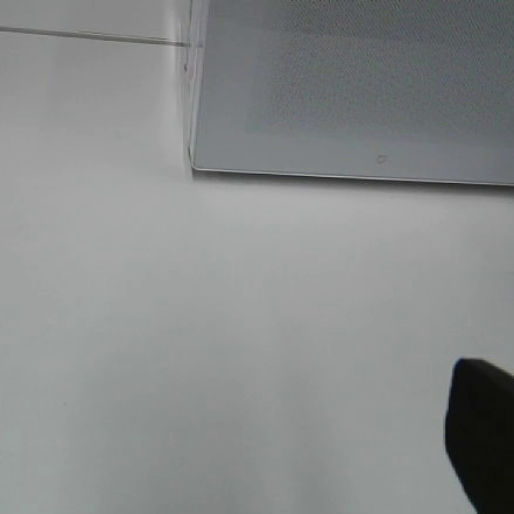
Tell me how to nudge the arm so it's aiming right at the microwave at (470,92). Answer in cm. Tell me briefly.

Just 19.7 centimeters right and 3.0 centimeters up.

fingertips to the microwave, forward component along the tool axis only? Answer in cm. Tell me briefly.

About 36.1 centimeters along the axis.

